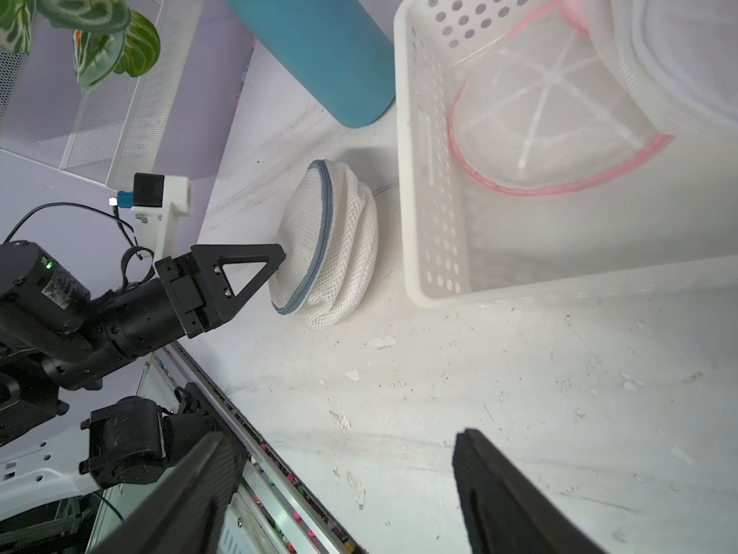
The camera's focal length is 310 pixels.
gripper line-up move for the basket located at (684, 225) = right: 21 centimeters, up: 3 centimeters
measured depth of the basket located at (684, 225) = 19 centimeters
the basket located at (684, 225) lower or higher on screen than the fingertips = higher
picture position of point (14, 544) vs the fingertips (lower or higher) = lower
